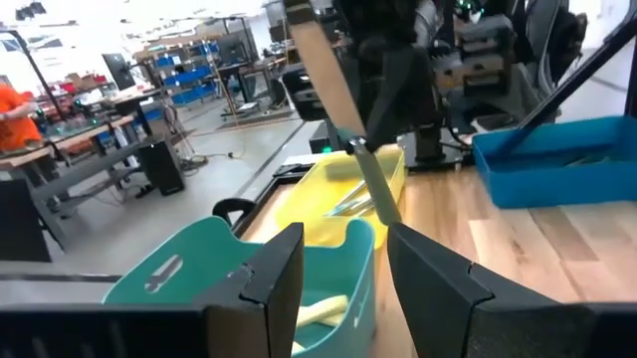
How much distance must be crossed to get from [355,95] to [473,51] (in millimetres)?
89

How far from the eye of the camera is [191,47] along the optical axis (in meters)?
5.158

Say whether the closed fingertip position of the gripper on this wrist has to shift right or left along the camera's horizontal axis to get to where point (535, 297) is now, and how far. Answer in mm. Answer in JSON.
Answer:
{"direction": "right", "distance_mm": 31}

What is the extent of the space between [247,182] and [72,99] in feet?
7.586

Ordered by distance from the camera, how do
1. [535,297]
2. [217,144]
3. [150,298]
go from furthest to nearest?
[217,144] > [150,298] > [535,297]

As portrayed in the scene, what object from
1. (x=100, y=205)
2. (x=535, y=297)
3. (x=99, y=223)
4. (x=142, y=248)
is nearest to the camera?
(x=535, y=297)

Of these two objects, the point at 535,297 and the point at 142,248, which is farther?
the point at 142,248

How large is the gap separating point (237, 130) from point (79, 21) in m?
2.619

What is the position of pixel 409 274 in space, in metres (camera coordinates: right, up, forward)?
(0.024, -0.025, 0.087)

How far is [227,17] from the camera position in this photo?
506.6 cm

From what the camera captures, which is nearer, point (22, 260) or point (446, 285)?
point (446, 285)

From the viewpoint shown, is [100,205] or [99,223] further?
[100,205]

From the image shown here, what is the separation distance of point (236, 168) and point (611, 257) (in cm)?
347.9

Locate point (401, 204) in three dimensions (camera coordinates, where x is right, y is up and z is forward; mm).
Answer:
(151, -43, 603)

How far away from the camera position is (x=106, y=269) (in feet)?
7.503

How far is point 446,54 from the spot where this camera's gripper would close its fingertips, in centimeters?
19.3

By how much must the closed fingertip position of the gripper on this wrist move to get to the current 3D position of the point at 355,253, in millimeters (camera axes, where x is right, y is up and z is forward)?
(31, -65, 269)

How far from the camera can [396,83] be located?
227mm

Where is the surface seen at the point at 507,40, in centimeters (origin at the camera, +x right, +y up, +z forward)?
(12.4, 9.4, 21.2)

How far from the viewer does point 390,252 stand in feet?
0.335

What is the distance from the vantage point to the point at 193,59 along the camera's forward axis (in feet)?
17.196

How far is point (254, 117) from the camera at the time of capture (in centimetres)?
544.8

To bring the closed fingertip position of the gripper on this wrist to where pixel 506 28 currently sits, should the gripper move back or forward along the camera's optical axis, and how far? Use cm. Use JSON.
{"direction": "forward", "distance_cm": 10.0}

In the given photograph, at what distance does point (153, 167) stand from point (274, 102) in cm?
274.5

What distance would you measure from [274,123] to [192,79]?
65.35 inches

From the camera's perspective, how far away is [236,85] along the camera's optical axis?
5501 mm

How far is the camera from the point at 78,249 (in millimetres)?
2717
